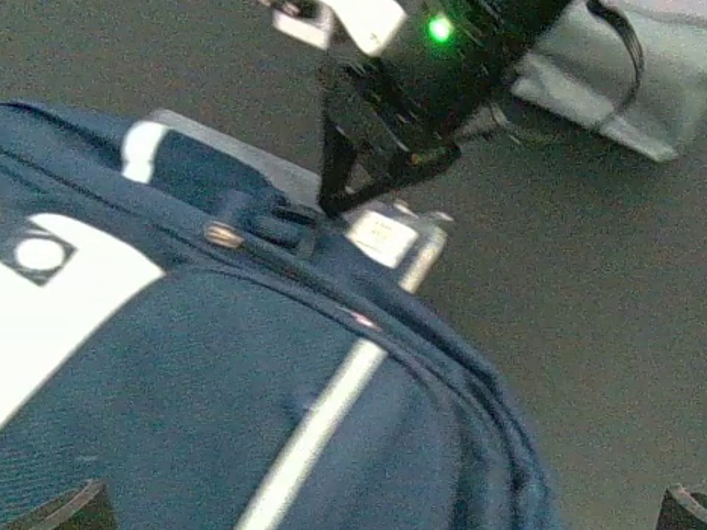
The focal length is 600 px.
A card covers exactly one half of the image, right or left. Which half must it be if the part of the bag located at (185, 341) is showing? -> right
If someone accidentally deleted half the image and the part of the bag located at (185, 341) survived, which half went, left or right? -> right
